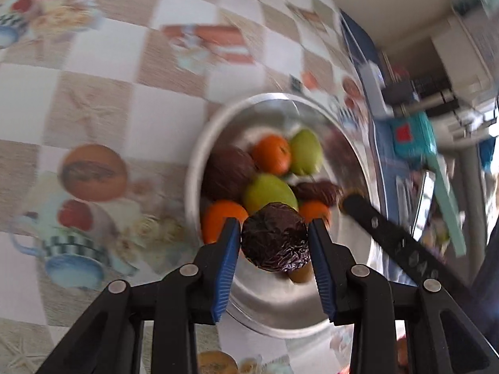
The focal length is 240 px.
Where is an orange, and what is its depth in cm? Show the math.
Location: (272, 155)
Opposite edges: (259, 141), (288, 170)
Apparent size = √((288 − 259)² + (170 − 141)²) = 41 px
Actual size ≈ 3.6 cm
Depth = focal length × actual size ÷ apparent size = 240 × 3.6 ÷ 41 = 21.1 cm
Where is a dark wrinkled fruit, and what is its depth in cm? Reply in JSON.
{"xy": [274, 243], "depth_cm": 11.7}
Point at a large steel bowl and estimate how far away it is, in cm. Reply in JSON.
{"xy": [277, 307], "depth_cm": 19.2}
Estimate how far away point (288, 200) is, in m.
0.19
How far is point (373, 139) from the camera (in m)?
0.39
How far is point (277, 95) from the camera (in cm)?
22.3
